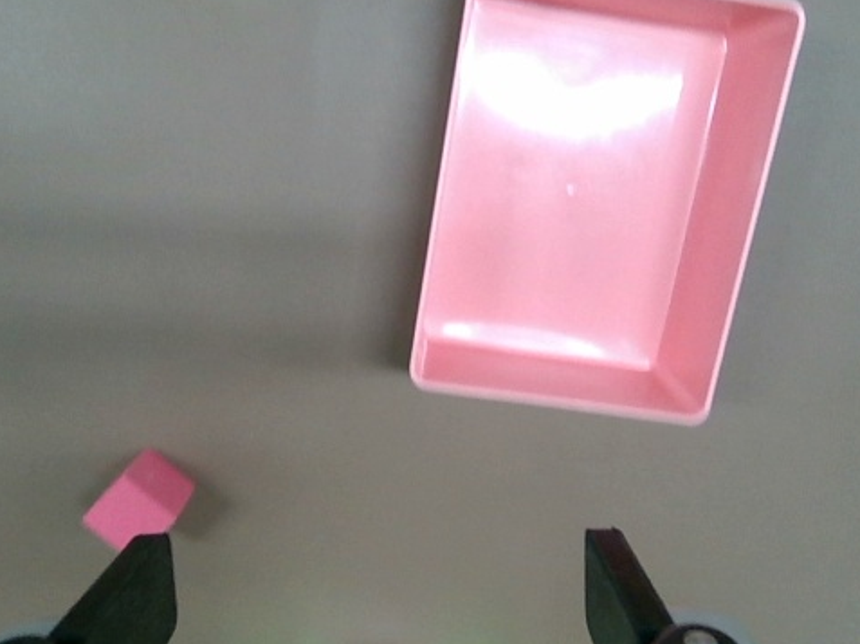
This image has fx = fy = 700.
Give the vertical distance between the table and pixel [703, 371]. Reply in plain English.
It's 7.9 cm up.

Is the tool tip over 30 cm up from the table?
Yes.

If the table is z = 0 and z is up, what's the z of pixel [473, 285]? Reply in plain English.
It's 0.0 cm up.

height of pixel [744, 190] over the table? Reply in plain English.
It's 7.5 cm up.

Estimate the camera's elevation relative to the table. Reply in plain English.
It's 61.2 cm up.

